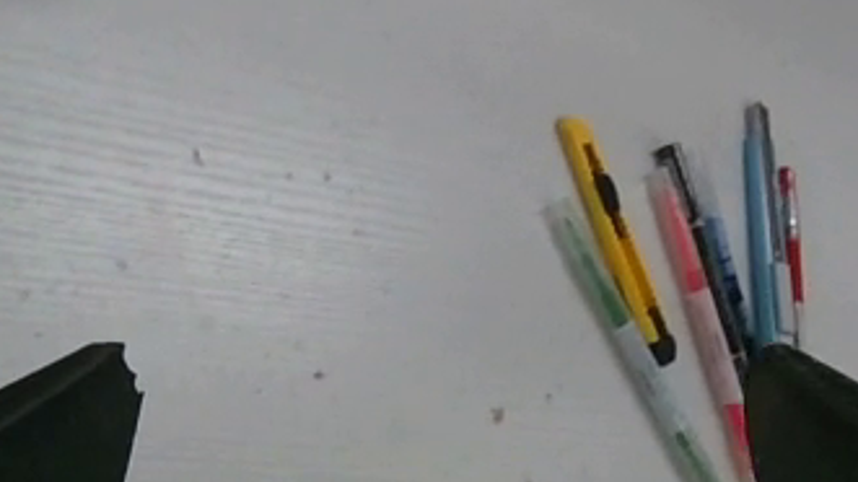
After a 4 inches push forward along its pointing axis, is the end effector still shy of the blue pen at pixel (760, 185)?
Answer:
yes
How far would my fingertips travel in a straight line to get to the pink pen at pixel (667, 200)?
Answer:
About 11.3 inches from the pink pen at pixel (667, 200).
Say whether the arm needs to shift left or right to align with the blue pen at pixel (760, 185).
Answer:
Should be right.
